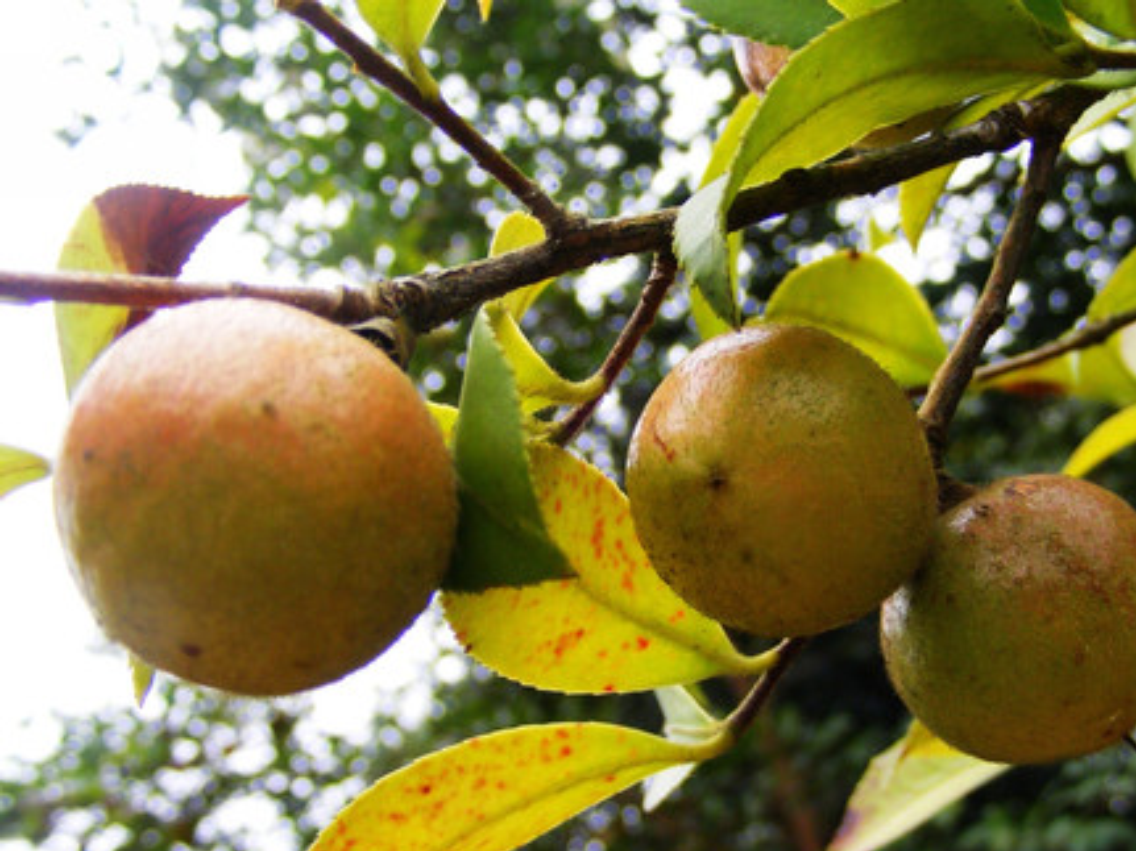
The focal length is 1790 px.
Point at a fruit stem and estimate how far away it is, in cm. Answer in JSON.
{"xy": [989, 296], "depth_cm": 22.5}
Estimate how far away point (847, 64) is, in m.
0.19
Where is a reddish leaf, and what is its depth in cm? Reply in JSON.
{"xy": [127, 251], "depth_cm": 18.5}
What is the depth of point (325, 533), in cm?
15.9
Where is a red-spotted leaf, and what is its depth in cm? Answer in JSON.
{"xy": [591, 604], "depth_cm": 21.4}
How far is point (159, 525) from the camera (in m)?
0.16
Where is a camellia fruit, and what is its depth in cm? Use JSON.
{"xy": [254, 496], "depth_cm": 15.7}
